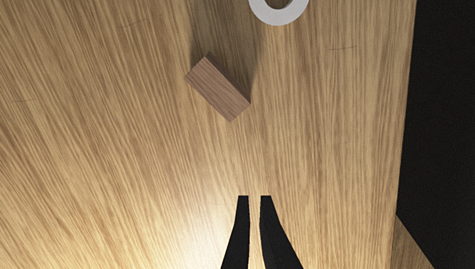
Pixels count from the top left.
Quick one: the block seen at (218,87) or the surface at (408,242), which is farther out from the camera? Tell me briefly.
The surface at (408,242) is farther.
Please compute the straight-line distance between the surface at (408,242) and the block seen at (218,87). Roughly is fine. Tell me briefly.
Roughly 1576 millimetres.
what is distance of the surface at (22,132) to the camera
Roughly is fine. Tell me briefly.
I'd estimate 369 millimetres.
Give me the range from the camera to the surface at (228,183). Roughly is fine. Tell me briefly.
It's 395 millimetres away.
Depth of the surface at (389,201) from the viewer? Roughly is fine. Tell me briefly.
Maybe 398 millimetres.
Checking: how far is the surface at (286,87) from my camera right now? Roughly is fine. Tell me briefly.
Approximately 331 millimetres.
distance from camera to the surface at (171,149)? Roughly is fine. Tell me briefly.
It's 374 millimetres away.
